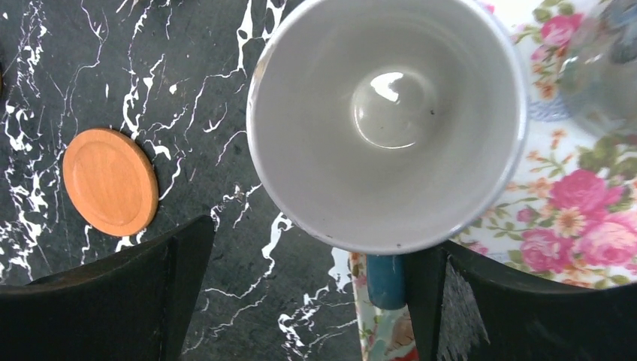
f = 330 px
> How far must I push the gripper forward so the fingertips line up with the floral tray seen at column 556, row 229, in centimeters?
1.3 cm
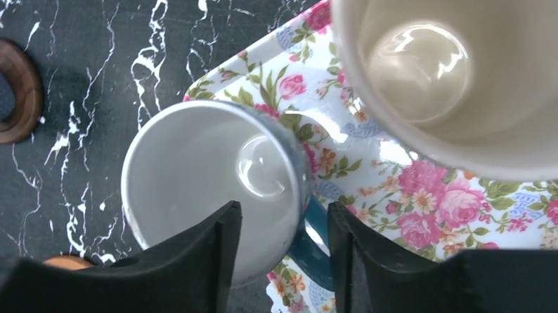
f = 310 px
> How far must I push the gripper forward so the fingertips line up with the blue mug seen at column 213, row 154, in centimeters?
4.0 cm
